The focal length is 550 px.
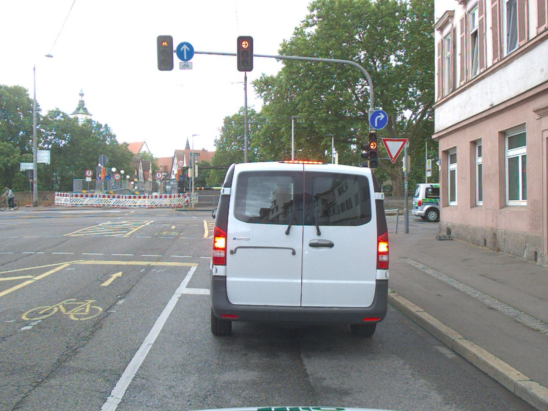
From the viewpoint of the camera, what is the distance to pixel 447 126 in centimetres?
1835

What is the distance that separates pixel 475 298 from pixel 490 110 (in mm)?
7553

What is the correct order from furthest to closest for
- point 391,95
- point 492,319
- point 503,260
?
1. point 391,95
2. point 503,260
3. point 492,319

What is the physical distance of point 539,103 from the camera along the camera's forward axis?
38.7 feet

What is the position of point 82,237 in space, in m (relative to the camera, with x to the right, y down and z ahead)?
(-6.07, 0.96, 17.53)

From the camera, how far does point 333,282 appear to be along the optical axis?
5.43 m

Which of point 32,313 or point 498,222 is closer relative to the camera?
point 32,313

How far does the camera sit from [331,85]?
136 ft

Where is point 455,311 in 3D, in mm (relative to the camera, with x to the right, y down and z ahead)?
(2368, 1318, 7249)

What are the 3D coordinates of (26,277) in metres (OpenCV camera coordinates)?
(-4.40, 1.22, 9.83)

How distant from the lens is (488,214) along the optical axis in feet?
49.0

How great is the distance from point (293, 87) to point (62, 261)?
32.8 metres

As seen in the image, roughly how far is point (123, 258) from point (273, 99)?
36919 mm

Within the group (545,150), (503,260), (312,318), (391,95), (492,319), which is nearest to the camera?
(312,318)

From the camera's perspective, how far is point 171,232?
19968mm

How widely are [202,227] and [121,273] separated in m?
12.0

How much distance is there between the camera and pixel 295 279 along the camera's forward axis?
5.46 metres

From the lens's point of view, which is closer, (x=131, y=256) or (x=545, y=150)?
(x=545, y=150)

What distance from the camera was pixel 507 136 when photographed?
14.0 m

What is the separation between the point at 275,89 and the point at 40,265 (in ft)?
113

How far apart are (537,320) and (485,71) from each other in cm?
926

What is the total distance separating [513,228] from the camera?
43.6 feet

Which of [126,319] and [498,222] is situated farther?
[498,222]
